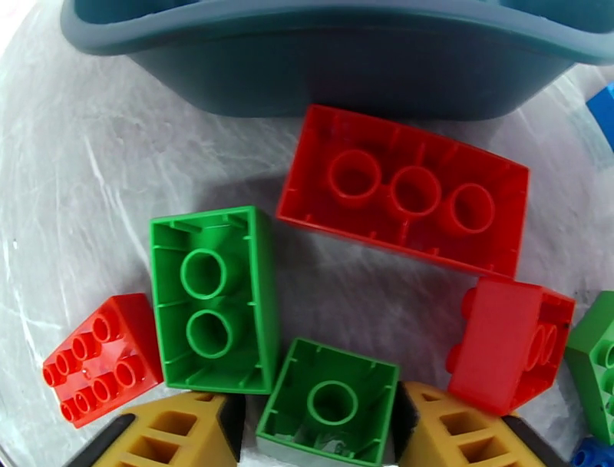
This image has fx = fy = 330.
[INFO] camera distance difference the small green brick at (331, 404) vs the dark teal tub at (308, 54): 1.1 inches
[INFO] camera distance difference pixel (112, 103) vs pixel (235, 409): 1.5 inches
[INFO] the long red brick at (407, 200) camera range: 3.3 inches
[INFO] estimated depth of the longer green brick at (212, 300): 3.4 inches
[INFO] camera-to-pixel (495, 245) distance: 3.0 inches
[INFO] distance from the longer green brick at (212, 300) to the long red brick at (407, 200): 2.4 inches
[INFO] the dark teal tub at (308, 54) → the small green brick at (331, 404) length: 3.4 inches
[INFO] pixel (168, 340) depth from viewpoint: 3.1 inches
